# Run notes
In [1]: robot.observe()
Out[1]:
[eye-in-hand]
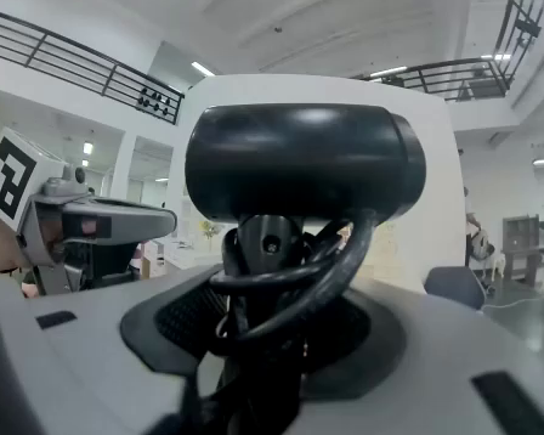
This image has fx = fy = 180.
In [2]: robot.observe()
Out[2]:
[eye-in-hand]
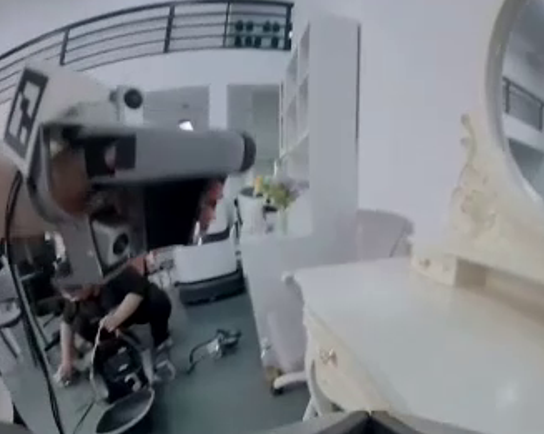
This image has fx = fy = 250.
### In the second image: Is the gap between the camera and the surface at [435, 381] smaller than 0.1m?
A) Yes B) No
B

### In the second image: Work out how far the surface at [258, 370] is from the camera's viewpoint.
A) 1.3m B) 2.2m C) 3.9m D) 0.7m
A

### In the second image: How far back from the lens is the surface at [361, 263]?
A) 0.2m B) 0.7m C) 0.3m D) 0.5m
B

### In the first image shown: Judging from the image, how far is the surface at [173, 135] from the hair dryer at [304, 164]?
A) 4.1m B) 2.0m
A

